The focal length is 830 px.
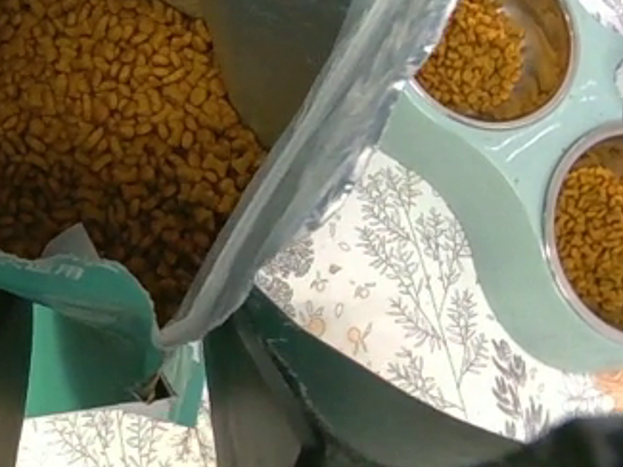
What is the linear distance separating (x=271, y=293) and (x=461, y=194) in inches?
5.30

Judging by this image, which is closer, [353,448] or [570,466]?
[570,466]

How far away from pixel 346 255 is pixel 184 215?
24.8 cm

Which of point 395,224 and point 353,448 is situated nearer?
point 353,448

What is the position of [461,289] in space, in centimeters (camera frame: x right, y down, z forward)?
(8.9, 3.4, 55.6)

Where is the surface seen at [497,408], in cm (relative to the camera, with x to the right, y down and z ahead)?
(10.9, 10.7, 55.6)

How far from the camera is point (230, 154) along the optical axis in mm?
294

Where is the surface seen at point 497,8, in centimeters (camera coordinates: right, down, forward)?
(11.4, -14.4, 55.6)

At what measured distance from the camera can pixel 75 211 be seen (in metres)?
0.281

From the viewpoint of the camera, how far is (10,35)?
0.893 feet

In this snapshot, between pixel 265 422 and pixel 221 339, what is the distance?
35mm

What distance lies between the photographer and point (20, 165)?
0.900 feet

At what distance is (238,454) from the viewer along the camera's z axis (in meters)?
0.109

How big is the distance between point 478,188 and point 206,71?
0.278m

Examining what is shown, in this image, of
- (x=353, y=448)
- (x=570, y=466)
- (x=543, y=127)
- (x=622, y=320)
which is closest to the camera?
(x=570, y=466)

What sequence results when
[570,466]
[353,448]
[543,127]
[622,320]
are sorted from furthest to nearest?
[622,320]
[543,127]
[353,448]
[570,466]

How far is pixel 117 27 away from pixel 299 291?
0.262 meters

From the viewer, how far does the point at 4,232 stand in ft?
0.893

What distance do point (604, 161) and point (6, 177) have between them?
0.411m

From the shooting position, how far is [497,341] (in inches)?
22.10

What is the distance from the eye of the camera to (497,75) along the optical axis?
55.1cm

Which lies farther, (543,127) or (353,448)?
(543,127)

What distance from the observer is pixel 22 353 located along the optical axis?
12.9cm
